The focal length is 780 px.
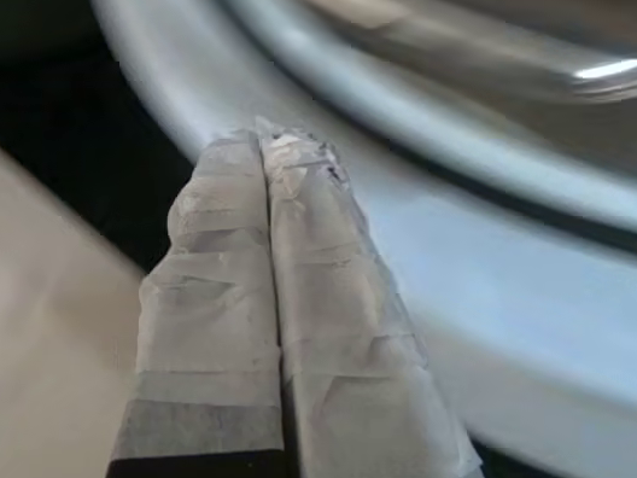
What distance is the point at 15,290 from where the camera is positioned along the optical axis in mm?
268

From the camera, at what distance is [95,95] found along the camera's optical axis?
1.034 ft

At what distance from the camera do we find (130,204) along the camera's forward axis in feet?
0.94

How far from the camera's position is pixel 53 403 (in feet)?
0.80

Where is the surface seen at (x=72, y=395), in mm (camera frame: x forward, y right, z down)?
(246, -80, 51)

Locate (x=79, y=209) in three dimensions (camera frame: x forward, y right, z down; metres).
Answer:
(0.286, -0.092, -0.011)

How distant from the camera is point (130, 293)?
26.4 centimetres

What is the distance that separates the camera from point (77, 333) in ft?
0.84

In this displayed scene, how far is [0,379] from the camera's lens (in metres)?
0.25

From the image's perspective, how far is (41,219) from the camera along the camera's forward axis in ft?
0.93

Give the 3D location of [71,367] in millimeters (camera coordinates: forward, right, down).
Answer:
(251, -82, 43)

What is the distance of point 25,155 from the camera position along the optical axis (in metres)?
0.30
